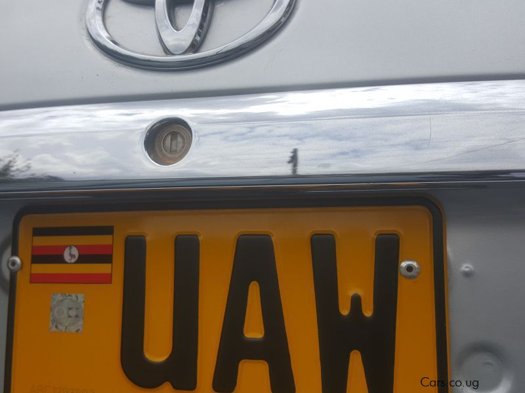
camera to the uganda flag sticker near (72,255) distance pls
Round it. 43 centimetres
Depth of the holographic sticker near (67,312) from the viewer? Round it. 43 centimetres
Say whether the point at (4,53) is located less than 30 centimetres from the camera that shot this. no
Distance of the point at (266,89) from the lens? Round it. 41 centimetres
How far does the point at (489,37) lie from the point of view of this shot? Round it. 39 centimetres
Estimate how far from the lens the point at (415,75) is. Round it. 39 centimetres
What's the distance between the holographic sticker near (67,312) and the point at (4,53)? Round it. 15 centimetres
Not the pixel distance, the real one: how far is the point at (266,89) from the uganda flag sticker near (72,255)? Round it. 13 centimetres
